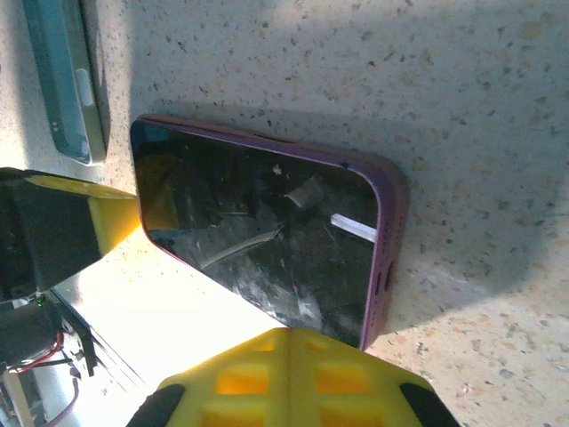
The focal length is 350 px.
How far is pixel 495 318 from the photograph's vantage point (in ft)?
0.338

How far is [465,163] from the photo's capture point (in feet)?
0.319

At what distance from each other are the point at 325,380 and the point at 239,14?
0.132 metres

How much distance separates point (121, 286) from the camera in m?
0.290

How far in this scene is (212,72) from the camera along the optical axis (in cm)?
15.2

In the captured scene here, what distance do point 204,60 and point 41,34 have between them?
178mm

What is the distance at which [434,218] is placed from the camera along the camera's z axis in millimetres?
107

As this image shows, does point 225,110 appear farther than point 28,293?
No

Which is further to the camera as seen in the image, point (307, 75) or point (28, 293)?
point (28, 293)

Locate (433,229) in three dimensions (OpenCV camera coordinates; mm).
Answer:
(46, 4, 108)

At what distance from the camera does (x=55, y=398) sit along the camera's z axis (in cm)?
64.2

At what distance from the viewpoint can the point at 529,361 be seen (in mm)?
100

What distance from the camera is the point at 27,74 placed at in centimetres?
30.3

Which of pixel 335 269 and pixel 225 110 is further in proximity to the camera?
pixel 225 110

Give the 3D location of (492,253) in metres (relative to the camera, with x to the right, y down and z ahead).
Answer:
(0.059, 0.010, 0.099)

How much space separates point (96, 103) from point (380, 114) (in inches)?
7.94

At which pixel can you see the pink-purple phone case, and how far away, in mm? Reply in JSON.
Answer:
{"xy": [391, 213], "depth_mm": 101}

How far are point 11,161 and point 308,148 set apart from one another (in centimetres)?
45.6
